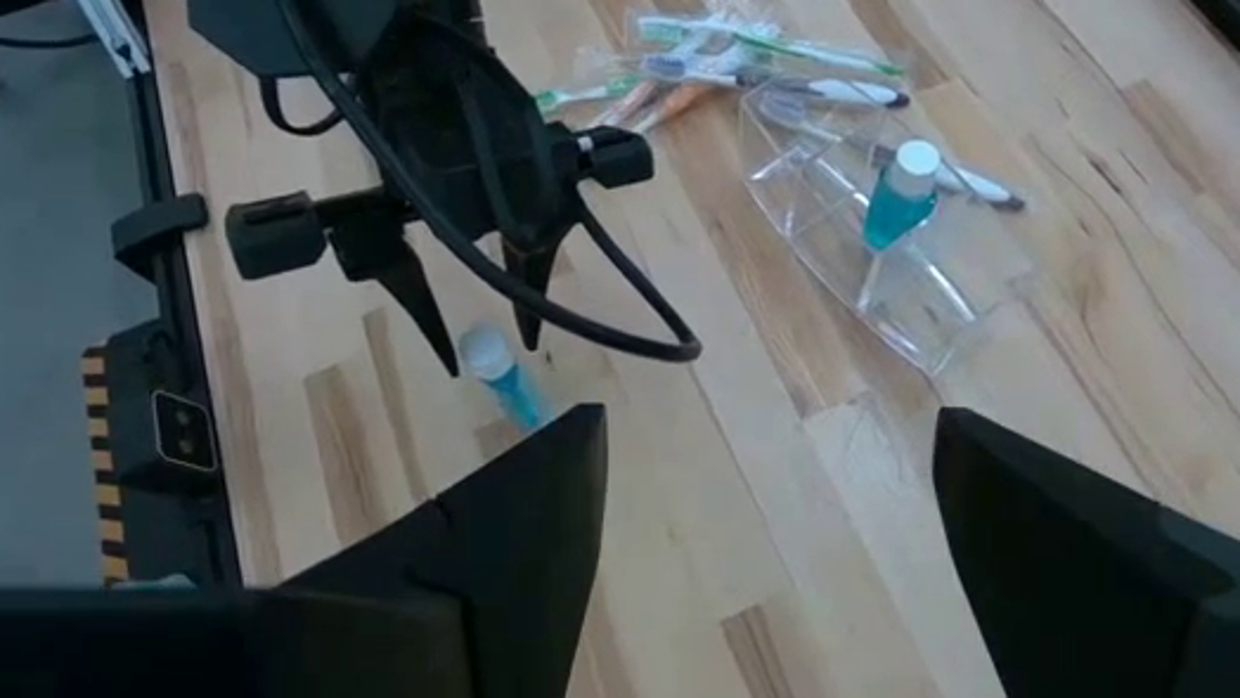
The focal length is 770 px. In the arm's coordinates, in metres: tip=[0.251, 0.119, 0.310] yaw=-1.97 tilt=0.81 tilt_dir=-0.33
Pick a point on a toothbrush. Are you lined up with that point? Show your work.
Toothbrush: at (784, 110)
Going straight down, the gripper lands at: (758, 611)
Gap right in the image ≈ 0.027 m
Gap up in the image ≈ 0.321 m
Image right, in the arm's axes = (cos(yaw), sin(yaw)) = (cos(-1.97), sin(-1.97)) = (-0.389, -0.921)
Image up, in the arm's axes = (-sin(yaw), cos(yaw)) = (0.921, -0.389)
Move = gap right × image right + gap up × image up = 0.027 × (-0.389, -0.921) + 0.321 × (0.921, -0.389) = (0.285, -0.150) m
New position = tip + move = (0.251, 0.119) + (0.285, -0.150) = (0.536, -0.031) m
Length of the move = √(0.285² + (-0.150)²) = 0.322 m
Lined up (within 0.02 m)? 0.322 ≥ 0.02, so no
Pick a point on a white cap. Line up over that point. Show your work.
White cap: at (491, 360)
Going straight down, the gripper lands at: (758, 611)
Gap right in the image ≈ -0.127 m
Gap up in the image ≈ 0.106 m
Image right, in the arm's axes = (cos(yaw), sin(yaw)) = (cos(-1.97), sin(-1.97)) = (-0.389, -0.921)
Image up, in the arm's axes = (-sin(yaw), cos(yaw)) = (0.921, -0.389)
Move = gap right × image right + gap up × image up = -0.127 × (-0.389, -0.921) + 0.106 × (0.921, -0.389) = (0.147, 0.076) m
New position = tip + move = (0.251, 0.119) + (0.147, 0.076) = (0.398, 0.195) m
Length of the move = √(0.147² + 0.076²) = 0.165 m
Lined up before moving (within 0.02 m)? 0.165 ≥ 0.02, so no
